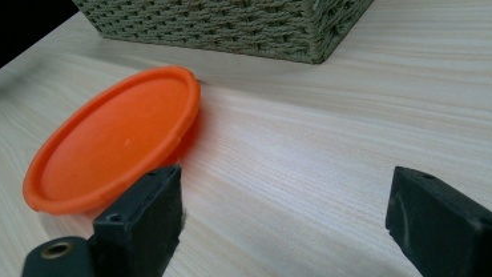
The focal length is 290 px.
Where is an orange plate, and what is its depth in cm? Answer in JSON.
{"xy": [115, 141], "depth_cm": 24.0}
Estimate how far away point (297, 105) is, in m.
0.197
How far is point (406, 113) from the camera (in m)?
0.164
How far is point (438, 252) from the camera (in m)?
0.073
